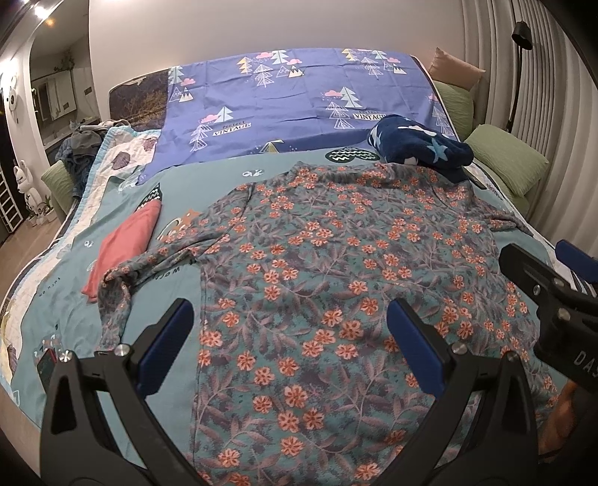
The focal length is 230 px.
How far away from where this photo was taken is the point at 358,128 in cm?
80.6

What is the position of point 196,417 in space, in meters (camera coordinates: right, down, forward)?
(-0.082, 0.160, 0.144)

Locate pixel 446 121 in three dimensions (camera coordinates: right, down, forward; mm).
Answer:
(816, -599, 883)

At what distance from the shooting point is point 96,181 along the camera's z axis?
71.0cm

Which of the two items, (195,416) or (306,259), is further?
(306,259)

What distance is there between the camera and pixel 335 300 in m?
0.217

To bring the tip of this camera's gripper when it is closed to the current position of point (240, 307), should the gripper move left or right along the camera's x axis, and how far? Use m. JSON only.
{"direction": "left", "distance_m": 0.050}

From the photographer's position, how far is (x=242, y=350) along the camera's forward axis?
18.9 cm

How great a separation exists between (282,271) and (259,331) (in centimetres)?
7.4

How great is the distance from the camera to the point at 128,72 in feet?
3.073

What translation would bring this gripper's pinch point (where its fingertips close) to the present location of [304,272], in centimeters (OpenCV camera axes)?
(1.6, 0.5, 11.7)

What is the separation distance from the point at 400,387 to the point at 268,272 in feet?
0.601

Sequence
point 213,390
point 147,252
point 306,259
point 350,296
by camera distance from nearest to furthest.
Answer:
point 213,390 → point 350,296 → point 306,259 → point 147,252

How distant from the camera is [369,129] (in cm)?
80.7

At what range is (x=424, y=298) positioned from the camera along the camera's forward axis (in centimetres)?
19.6

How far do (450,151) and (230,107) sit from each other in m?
0.950

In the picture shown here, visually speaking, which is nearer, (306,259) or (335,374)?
(335,374)

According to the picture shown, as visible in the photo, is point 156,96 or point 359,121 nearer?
point 359,121

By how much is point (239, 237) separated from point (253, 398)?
211 mm

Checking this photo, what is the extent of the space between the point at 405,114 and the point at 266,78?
27.82 inches

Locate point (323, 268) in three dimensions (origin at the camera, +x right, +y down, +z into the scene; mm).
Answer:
(39, 38, 263)

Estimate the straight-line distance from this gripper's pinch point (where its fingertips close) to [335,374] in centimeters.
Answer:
9.7

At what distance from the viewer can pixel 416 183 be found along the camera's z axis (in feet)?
1.289

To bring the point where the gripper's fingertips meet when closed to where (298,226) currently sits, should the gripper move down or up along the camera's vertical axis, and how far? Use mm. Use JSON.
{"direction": "up", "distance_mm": 49}

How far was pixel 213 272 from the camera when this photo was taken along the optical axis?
26.8 centimetres

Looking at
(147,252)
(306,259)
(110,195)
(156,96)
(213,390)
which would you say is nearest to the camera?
(213,390)

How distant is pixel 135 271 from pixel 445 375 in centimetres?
41.9
